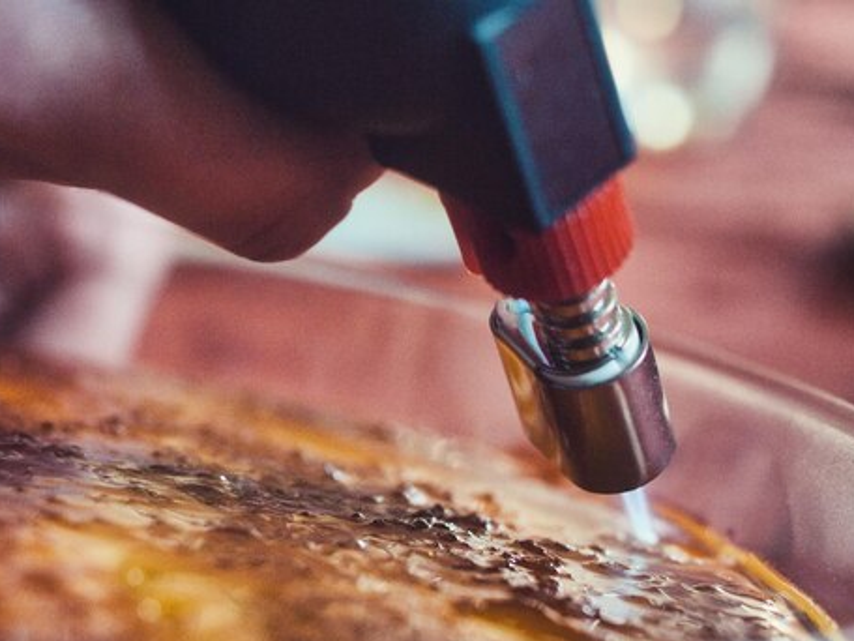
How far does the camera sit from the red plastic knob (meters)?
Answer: 0.264m
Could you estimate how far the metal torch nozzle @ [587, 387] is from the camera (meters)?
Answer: 0.282m
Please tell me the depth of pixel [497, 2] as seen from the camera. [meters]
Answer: 0.240m
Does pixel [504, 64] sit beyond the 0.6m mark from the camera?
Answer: no
